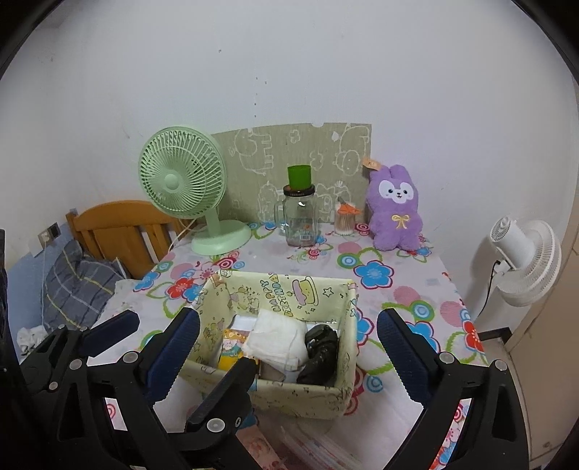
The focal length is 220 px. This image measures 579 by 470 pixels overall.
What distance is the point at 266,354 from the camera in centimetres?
23.7

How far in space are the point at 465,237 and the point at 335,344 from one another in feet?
2.136

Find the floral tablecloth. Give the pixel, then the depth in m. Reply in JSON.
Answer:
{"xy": [405, 289], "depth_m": 0.375}

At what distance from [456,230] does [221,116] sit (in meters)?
0.797

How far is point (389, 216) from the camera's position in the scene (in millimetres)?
469

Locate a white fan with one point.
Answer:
(524, 253)

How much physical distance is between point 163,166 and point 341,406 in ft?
1.592

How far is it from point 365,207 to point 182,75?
0.679m

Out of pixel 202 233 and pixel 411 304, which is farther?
pixel 202 233

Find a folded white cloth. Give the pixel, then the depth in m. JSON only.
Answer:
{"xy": [278, 340], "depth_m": 0.255}

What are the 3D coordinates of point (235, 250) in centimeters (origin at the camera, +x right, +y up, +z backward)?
(-13.3, -0.6, -55.2)

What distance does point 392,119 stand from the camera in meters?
0.460

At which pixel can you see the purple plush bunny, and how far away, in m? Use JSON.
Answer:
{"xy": [396, 210], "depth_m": 0.464}

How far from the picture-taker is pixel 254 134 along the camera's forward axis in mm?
546

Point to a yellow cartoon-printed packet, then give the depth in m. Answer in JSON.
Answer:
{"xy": [231, 349], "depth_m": 0.245}

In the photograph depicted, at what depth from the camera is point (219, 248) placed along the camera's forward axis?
21.42 inches

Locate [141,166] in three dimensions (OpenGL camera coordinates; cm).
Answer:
(-32.7, 18.2, -39.5)

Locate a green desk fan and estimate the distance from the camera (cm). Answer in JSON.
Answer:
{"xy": [181, 180], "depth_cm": 39.6}

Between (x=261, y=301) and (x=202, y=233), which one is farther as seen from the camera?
(x=202, y=233)

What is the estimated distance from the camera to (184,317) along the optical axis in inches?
3.83

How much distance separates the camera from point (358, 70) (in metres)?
0.406

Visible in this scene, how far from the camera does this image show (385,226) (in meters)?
0.473

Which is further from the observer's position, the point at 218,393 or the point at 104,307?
the point at 104,307
